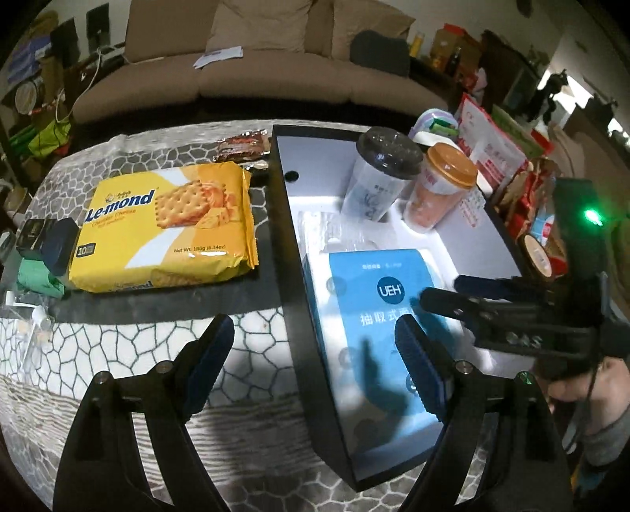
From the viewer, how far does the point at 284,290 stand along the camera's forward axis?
234mm

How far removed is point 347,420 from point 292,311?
0.099 metres

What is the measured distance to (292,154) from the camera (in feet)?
0.945

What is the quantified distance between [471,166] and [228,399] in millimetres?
405

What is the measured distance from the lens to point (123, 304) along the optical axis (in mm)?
213

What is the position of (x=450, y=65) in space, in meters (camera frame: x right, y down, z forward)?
(0.964, -1.325, 1.115)

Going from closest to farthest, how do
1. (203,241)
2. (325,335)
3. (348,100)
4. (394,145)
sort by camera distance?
1. (325,335)
2. (203,241)
3. (394,145)
4. (348,100)

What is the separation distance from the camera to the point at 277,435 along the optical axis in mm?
183

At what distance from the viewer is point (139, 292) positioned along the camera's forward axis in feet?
0.741

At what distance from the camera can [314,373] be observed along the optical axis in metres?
0.142

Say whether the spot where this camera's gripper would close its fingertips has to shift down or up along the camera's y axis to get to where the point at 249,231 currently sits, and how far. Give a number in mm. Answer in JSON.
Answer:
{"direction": "up", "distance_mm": 58}

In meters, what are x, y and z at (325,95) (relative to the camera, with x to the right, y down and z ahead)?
(0.048, -0.646, 0.842)

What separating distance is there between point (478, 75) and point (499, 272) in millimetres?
2178

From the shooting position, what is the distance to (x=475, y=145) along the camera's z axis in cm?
37.8

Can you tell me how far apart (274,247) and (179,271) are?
116 millimetres

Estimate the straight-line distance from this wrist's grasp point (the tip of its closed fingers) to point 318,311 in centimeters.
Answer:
3.9

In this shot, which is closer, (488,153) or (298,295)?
(298,295)

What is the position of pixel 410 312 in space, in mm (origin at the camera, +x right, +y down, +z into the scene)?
(78, 47, 183)

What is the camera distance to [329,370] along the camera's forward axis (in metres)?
0.147

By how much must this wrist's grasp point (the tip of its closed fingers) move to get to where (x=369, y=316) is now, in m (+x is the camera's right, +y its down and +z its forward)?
(0.042, 0.012, 0.044)

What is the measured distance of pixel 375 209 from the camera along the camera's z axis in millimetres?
295

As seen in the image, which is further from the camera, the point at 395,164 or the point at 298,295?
the point at 395,164

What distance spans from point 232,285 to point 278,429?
0.529ft

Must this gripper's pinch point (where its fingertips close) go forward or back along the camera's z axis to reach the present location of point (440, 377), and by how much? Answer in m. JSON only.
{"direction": "back", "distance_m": 0.062}

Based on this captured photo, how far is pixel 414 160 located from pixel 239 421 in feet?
1.052

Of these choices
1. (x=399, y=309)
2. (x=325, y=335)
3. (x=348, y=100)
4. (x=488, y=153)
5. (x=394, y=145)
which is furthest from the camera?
(x=348, y=100)

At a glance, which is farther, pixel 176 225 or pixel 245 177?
pixel 245 177
